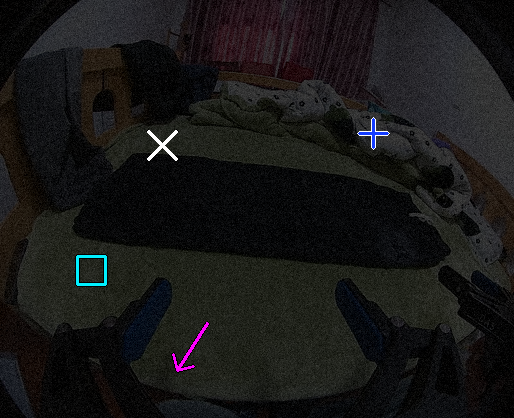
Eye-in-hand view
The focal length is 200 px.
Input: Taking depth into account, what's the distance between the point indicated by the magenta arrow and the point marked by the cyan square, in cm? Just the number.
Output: 20.3
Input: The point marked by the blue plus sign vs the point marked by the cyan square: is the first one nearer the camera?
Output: No.
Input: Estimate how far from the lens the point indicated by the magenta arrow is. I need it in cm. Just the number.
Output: 16.9
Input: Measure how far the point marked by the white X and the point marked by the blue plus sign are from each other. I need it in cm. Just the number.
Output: 83.2
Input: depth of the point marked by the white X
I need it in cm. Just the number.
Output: 59.0
